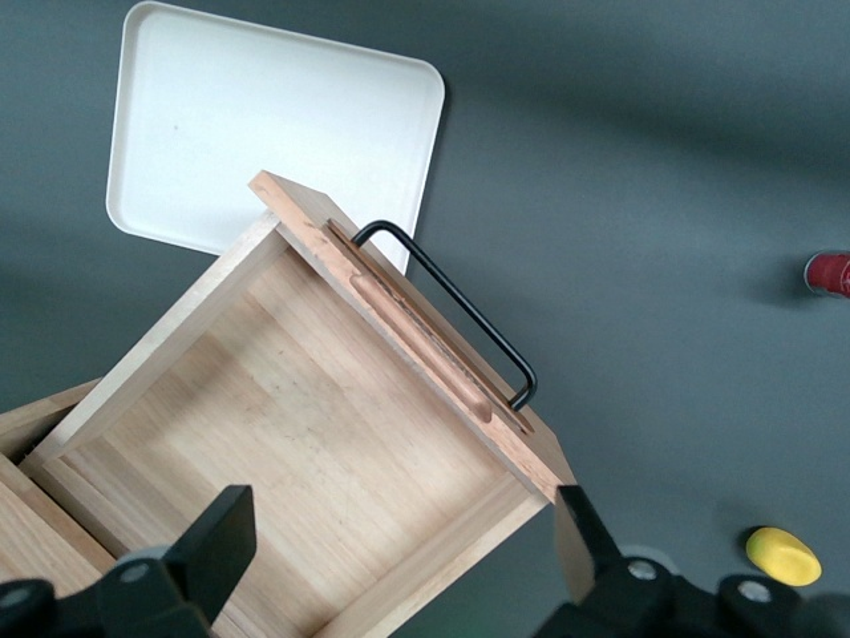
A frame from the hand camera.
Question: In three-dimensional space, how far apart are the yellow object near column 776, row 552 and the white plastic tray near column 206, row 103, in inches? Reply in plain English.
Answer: In the real scene, the yellow object near column 776, row 552 and the white plastic tray near column 206, row 103 are separated by 33.7 in, point to point.

